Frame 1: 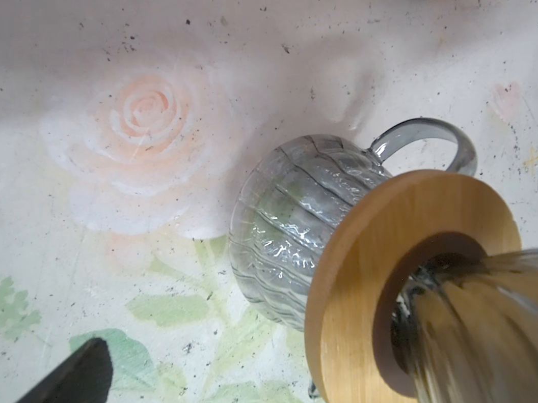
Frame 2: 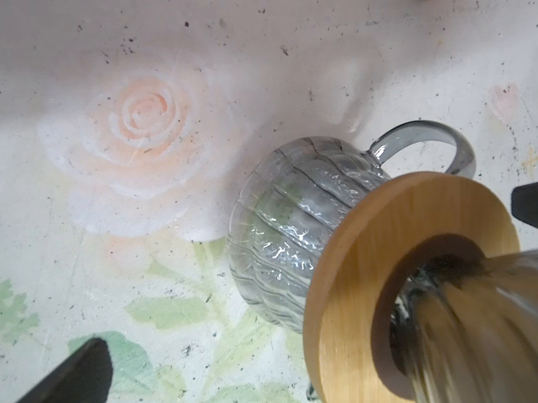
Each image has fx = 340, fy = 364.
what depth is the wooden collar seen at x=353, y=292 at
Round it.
0.11 m
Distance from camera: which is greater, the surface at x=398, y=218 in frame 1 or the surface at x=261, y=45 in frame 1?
The surface at x=261, y=45 in frame 1
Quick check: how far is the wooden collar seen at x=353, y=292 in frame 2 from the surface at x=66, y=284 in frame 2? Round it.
0.15 m
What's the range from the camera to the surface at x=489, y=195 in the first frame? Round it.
0.13 m
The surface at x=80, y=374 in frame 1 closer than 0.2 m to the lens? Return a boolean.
True
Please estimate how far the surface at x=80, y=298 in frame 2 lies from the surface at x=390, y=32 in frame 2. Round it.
0.24 m
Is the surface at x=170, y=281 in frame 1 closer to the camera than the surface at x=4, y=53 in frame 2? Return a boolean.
False
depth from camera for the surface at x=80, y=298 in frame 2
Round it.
0.19 m
